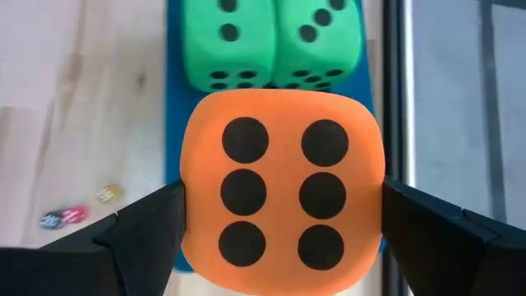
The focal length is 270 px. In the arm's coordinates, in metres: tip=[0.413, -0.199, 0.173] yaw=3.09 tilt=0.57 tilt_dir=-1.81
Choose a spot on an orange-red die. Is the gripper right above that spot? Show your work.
Orange-red die: at (282, 157)
Spot straight below the gripper: (287, 191)
Gap right in the picture ≈ -0.005 m
Gap up in the picture ≈ 0.012 m
Picture right, in the arm's axes = (cos(yaw), sin(yaw)) = (cos(3.09), sin(3.09)) = (-0.999, 0.052)
Picture up, in the arm's axes = (-sin(yaw), cos(yaw)) = (-0.052, -0.999)
Move = gap right × picture right + gap up × picture up = -0.005 × (-0.999, 0.052) + 0.012 × (-0.052, -0.999) = (0.004, -0.012) m
Target = tip + move = (0.413, -0.199) + (0.004, -0.012) = (0.417, -0.211) m
Distance to move = √(0.004² + (-0.012)²) = 0.013 m
Lined up (within 0.02 m)? 0.013 < 0.02, so yes
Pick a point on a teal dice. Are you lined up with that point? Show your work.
Teal dice: at (283, 42)
Spot straight below the gripper: (287, 191)
Gap right in the picture ≈ 0.020 m
Gap up in the picture ≈ 0.130 m
Picture right, in the arm's axes = (cos(yaw), sin(yaw)) = (cos(3.09), sin(3.09)) = (-0.999, 0.052)
Picture up, in the arm's axes = (-sin(yaw), cos(yaw)) = (-0.052, -0.999)
Move = gap right × picture right + gap up × picture up = 0.020 × (-0.999, 0.052) + 0.130 × (-0.052, -0.999) = (-0.027, -0.129) m
Target = tip + move = (0.413, -0.199) + (-0.027, -0.129) = (0.386, -0.328) m
Distance to move = √((-0.027)² + (-0.129)²) = 0.132 m
Lined up (within 0.02 m)? 0.132 ≥ 0.02, so no
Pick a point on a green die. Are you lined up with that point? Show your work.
Green die: at (228, 25)
Spot straight below the gripper: (287, 191)
Gap right in the picture ≈ -0.027 m
Gap up in the picture ≈ 0.138 m
Picture right, in the arm's axes = (cos(yaw), sin(yaw)) = (cos(3.09), sin(3.09)) = (-0.999, 0.052)
Picture up, in the arm's axes = (-sin(yaw), cos(yaw)) = (-0.052, -0.999)
Move = gap right × picture right + gap up × picture up = -0.027 × (-0.999, 0.052) + 0.138 × (-0.052, -0.999) = (0.020, -0.139) m
Target = tip + move = (0.413, -0.199) + (0.020, -0.139) = (0.433, -0.338) m
Distance to move = √(0.020² + (-0.139)²) = 0.140 m
Lined up (within 0.02 m)? 0.140 ≥ 0.02, so no
